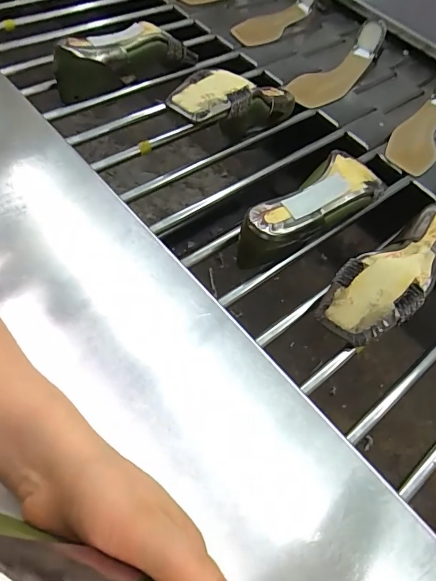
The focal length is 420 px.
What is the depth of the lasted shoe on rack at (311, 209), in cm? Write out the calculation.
Edge pixels: (236, 263), (370, 169)
Actual span ≈ 20.0 cm
Apparent span = √((370 − 236)² + (263 − 169)²) = 164 px
Distance from the camera = focal length × actual span ÷ apparent span = 420 × 20.0 ÷ 164 = 51.2 cm
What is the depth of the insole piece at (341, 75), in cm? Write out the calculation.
Edge pixels: (295, 101), (386, 28)
Actual span ≈ 19.9 cm
Apparent span = √((386 − 295)² + (101 − 28)²) = 117 px
Distance from the camera = focal length × actual span ÷ apparent span = 420 × 19.9 ÷ 117 = 71.4 cm
